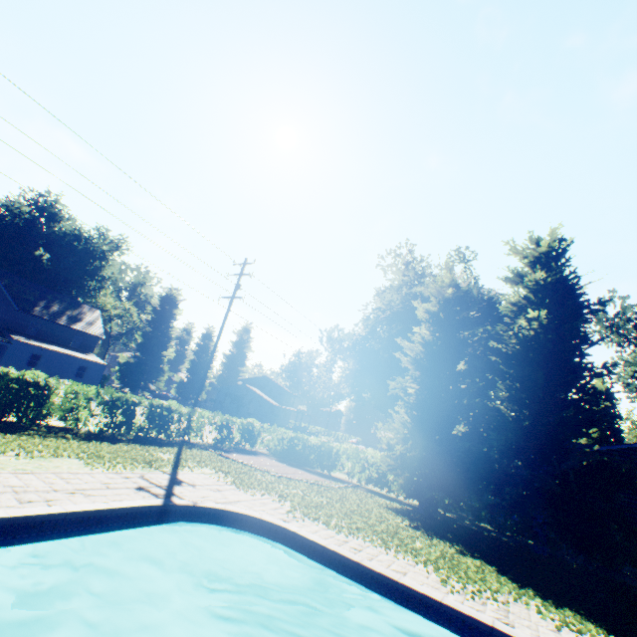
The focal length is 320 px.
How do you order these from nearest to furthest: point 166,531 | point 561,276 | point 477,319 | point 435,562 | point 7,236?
point 166,531 < point 435,562 < point 561,276 < point 477,319 < point 7,236

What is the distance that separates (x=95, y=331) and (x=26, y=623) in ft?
160

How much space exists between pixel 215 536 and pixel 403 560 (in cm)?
459

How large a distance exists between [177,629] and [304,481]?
24.8ft

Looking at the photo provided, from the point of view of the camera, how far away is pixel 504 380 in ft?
45.5

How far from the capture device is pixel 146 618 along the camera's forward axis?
6930 mm

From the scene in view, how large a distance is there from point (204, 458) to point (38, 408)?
6270 mm

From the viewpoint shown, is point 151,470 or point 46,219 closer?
point 151,470

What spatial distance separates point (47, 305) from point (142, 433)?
131 feet

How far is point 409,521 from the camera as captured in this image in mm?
11891

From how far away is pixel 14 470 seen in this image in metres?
7.09

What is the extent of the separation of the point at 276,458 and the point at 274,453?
832 millimetres

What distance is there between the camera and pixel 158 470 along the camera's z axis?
10.1m

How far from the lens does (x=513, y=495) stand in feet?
37.2

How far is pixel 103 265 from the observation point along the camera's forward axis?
59281mm

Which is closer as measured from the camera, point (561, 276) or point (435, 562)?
point (435, 562)

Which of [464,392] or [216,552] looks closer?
[216,552]

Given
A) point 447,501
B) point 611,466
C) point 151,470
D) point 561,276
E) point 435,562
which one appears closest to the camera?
point 435,562

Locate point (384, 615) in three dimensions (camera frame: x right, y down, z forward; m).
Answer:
(1.30, 5.85, 6.27)

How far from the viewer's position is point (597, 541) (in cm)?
1055

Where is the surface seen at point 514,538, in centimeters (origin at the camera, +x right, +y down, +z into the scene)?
(846, 953, 1377)

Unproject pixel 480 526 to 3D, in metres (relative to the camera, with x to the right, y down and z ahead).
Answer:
(7.51, 9.63, 14.78)

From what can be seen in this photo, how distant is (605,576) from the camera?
35.9 ft
